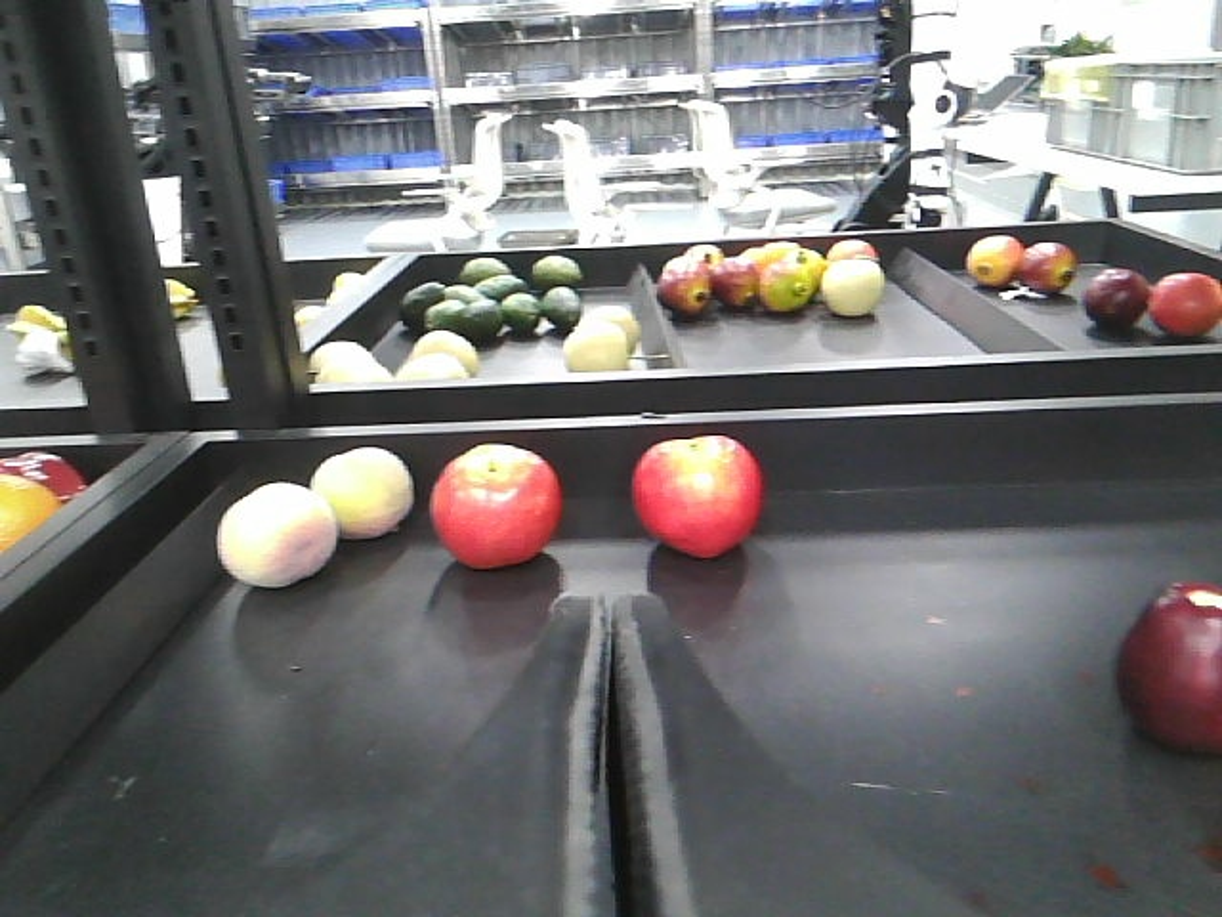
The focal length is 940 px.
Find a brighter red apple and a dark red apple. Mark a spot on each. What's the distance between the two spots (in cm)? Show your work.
Brighter red apple: pixel (697, 488), depth ≈ 69.1 cm
Dark red apple: pixel (1169, 669), depth ≈ 47.6 cm
Difference in the image plane ≈ 22.7 cm
Depth difference = 69.1 - 47.6 = 21.5 cm
Total distance = sqrt(difference in the image plane^2 + depth difference^2) = sqrt(22.7^2 + 21.5^2) = 31.3 cm
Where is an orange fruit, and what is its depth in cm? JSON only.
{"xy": [31, 505], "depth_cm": 72.2}
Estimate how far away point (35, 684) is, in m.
0.574
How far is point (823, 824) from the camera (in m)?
0.071
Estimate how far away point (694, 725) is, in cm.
8.5
